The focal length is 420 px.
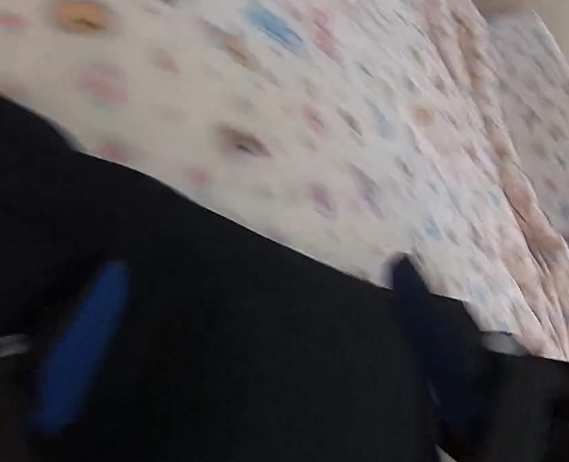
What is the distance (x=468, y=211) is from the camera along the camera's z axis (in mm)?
551

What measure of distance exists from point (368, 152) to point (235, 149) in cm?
15.2

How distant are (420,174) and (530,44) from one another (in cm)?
91.9

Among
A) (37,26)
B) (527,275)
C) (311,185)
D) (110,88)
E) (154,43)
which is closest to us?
(37,26)

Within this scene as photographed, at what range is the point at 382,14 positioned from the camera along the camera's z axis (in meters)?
0.506

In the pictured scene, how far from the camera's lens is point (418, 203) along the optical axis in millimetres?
379

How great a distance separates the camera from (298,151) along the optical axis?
223 mm

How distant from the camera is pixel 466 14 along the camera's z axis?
96.0cm

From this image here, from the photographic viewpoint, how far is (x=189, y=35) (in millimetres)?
171

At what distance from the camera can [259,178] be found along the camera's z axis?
19.0 cm

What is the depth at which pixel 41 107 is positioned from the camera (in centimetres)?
10.9

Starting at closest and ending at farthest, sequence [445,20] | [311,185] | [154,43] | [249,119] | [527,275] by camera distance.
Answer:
[154,43] < [249,119] < [311,185] < [527,275] < [445,20]

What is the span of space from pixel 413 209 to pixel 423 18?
2.102ft

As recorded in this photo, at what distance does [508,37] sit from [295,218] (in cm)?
114.1

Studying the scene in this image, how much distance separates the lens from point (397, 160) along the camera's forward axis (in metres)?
0.354

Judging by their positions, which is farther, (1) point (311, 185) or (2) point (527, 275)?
(2) point (527, 275)

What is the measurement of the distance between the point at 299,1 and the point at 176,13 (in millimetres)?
135

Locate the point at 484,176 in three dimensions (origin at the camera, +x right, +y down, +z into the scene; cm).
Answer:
(35.3, -8.3, 67.7)

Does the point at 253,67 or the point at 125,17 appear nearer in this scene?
the point at 125,17

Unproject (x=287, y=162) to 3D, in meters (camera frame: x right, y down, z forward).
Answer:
(0.001, -0.034, 0.210)

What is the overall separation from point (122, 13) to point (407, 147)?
0.314 m

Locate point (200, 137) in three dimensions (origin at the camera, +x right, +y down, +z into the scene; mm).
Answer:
(-34, -37, 163)

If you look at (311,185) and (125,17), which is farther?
(311,185)
